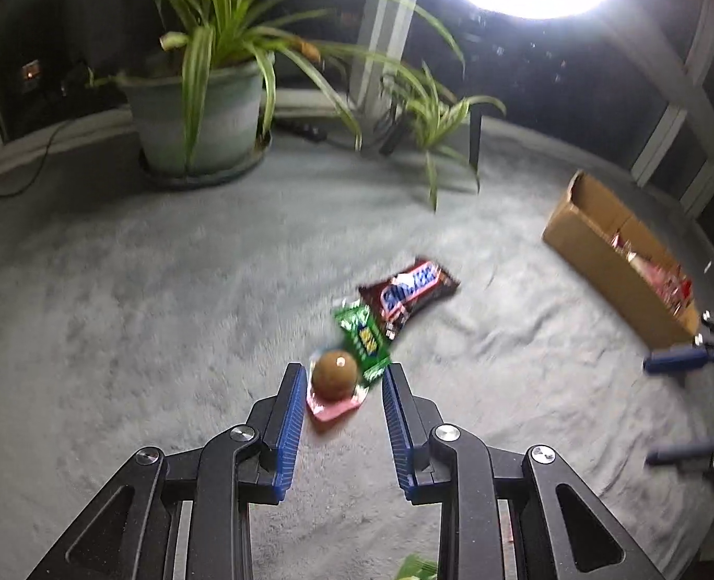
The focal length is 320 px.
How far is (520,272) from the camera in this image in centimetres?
28.5

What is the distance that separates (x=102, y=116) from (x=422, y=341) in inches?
20.00

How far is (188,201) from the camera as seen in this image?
25.6 centimetres

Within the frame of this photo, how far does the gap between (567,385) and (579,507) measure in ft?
0.705

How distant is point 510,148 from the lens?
48.0 cm

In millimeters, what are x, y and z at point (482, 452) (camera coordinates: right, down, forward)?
(32, 41, 70)

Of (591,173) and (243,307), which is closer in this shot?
(243,307)

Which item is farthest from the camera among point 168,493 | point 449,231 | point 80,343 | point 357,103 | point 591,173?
point 591,173

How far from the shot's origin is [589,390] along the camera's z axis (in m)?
0.220

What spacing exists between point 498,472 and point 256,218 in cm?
25.2

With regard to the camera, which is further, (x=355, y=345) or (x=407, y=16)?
(x=407, y=16)

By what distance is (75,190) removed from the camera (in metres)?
0.240

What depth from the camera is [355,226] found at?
0.275m

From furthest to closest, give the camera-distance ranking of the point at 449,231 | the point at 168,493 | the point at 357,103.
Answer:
1. the point at 357,103
2. the point at 449,231
3. the point at 168,493

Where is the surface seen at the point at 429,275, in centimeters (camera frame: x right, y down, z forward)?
(5.4, -1.1, 23.4)

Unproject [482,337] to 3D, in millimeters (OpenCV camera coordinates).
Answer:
(96, 36, 231)

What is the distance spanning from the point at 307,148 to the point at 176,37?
218 millimetres

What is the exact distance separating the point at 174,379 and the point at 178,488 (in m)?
0.127

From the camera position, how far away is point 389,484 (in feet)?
0.520

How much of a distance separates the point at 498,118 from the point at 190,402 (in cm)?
63.4

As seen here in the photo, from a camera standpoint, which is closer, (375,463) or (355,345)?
(375,463)

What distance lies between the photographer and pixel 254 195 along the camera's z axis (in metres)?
0.277

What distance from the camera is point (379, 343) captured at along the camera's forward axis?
0.203 m
